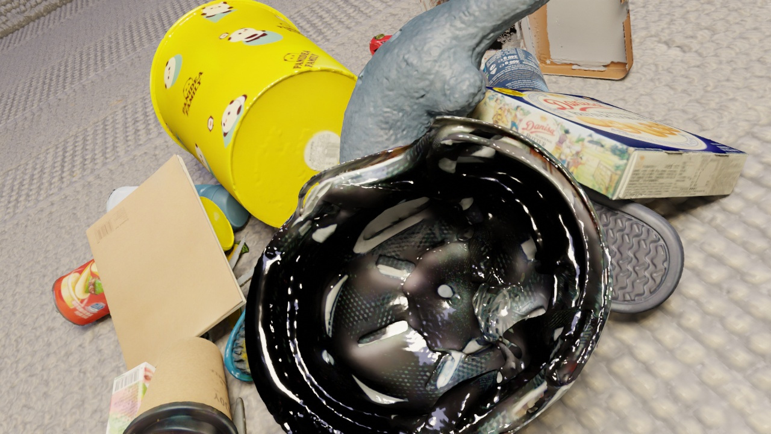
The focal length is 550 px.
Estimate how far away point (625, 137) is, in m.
0.488
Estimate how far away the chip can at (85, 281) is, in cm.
66.5
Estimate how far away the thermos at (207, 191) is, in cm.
75.6
